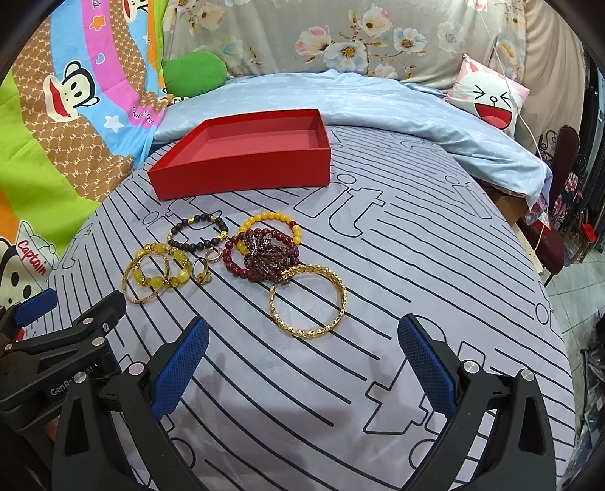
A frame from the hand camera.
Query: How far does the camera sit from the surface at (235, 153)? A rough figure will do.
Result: 37 cm
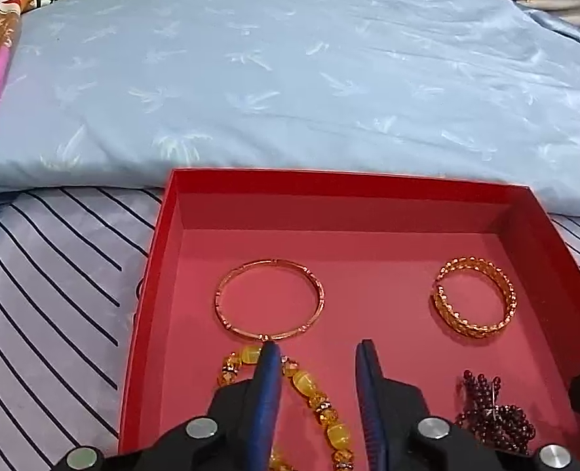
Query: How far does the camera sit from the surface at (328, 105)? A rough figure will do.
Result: 32 cm
